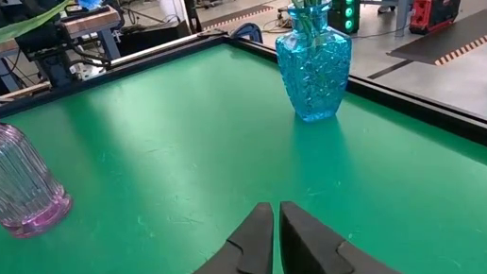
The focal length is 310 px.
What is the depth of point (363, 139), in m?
0.34
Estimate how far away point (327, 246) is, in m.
0.07
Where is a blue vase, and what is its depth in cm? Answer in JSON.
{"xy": [316, 69], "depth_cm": 34.0}
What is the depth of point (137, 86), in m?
0.61
